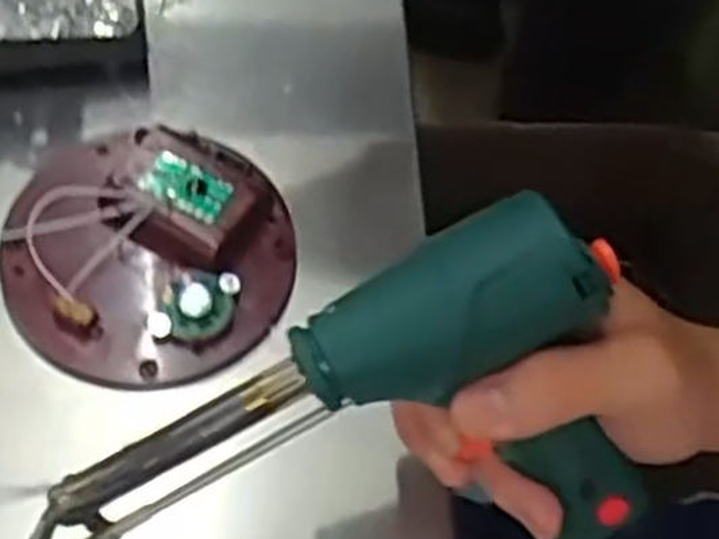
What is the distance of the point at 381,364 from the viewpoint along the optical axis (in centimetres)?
30.6

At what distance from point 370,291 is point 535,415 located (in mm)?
59

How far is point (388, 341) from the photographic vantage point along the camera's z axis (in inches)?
11.97

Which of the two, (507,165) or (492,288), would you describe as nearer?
(492,288)

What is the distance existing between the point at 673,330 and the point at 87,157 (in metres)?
0.268

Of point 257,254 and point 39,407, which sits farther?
point 257,254

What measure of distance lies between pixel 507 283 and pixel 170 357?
17.9cm

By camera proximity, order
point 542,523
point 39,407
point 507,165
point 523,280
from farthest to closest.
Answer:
point 507,165 → point 39,407 → point 542,523 → point 523,280

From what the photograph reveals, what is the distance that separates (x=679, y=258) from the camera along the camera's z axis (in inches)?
37.83

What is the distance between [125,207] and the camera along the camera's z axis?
44.1cm

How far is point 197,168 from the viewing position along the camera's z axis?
457mm

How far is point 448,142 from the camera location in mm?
922

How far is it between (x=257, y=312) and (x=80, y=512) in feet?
0.501

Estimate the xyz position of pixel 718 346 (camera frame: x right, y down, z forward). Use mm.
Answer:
(119, 26, 361)

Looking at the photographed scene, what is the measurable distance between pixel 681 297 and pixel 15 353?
69.9 cm

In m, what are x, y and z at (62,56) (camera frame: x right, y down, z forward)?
(-0.140, -0.101, 0.492)

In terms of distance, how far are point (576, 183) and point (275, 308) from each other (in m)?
0.544

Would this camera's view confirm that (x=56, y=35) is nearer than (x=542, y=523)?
No

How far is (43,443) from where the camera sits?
1.354 ft

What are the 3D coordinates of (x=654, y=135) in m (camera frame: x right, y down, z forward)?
(0.269, -0.122, 0.980)

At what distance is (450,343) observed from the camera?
0.306 m

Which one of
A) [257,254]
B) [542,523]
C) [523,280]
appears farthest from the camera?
[257,254]

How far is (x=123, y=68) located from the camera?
0.507 metres
